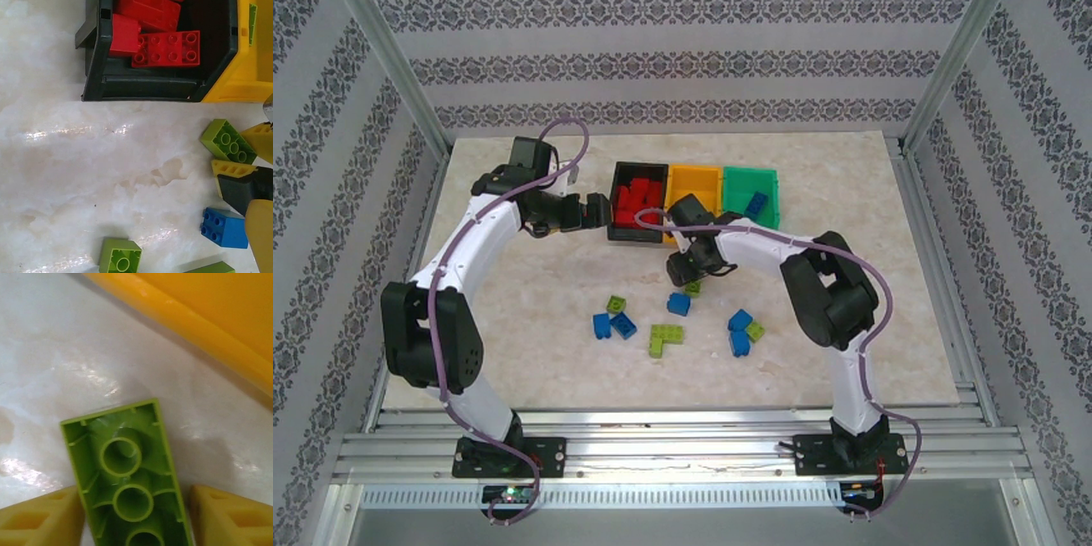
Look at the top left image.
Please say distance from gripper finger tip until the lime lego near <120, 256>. It's 0.173 m.
